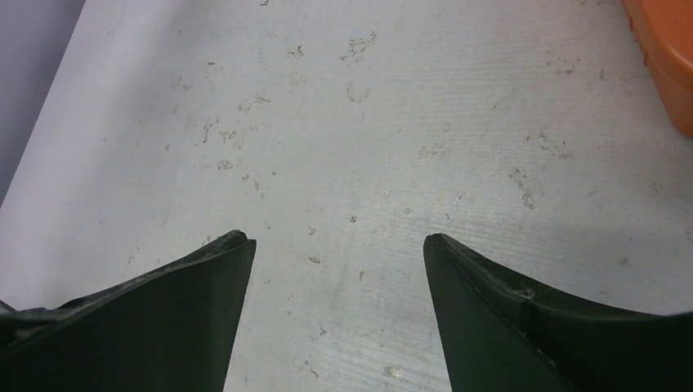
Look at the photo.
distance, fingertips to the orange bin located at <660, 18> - 14.3 cm
